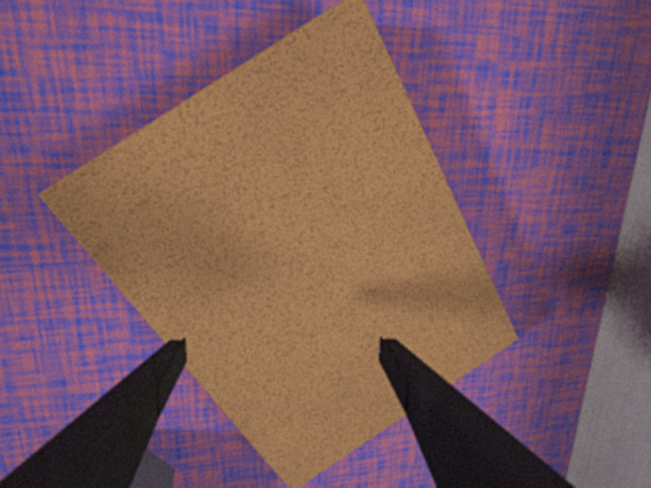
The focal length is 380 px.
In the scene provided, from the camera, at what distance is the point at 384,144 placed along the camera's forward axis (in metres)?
0.195

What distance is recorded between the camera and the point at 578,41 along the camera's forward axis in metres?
0.264

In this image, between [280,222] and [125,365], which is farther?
[125,365]

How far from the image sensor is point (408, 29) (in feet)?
0.756

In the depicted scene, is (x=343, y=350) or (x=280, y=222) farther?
(x=343, y=350)

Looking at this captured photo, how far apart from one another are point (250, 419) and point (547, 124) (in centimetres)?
27.2

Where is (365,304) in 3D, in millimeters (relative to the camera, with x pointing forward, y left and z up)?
(214, -22, -34)

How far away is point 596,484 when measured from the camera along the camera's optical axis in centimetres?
34.5

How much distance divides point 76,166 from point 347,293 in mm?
165

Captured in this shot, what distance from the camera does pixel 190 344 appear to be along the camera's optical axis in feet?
0.626

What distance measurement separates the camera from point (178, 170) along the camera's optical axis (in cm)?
16.9

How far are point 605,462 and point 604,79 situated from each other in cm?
30.2

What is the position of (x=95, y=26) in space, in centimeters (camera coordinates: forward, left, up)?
(18.3, 11.9, 11.2)

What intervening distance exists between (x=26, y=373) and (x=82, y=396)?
0.035 metres

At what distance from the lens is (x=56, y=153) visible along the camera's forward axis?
191 mm

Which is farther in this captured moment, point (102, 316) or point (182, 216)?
point (102, 316)

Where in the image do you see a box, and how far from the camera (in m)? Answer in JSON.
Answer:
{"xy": [293, 241], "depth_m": 0.193}

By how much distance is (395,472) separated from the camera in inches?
12.36
